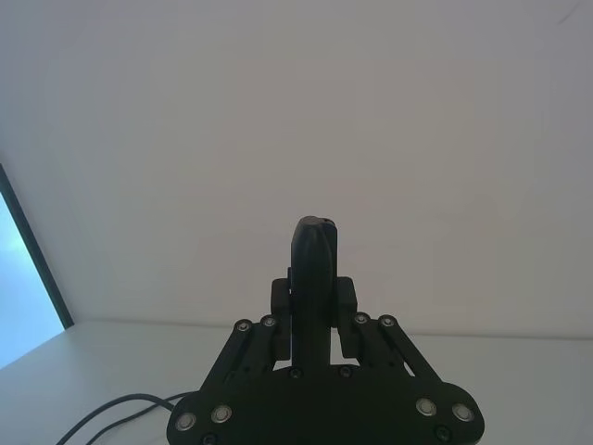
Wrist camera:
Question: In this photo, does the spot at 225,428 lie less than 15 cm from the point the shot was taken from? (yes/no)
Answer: yes

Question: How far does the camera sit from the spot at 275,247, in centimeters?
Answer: 56.4 cm

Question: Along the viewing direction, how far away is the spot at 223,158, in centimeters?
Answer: 53.7 cm

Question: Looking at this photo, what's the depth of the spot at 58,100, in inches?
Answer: 23.7 in

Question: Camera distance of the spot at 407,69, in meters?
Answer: 0.420 m

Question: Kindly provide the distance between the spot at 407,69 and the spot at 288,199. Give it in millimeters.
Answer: 226 mm

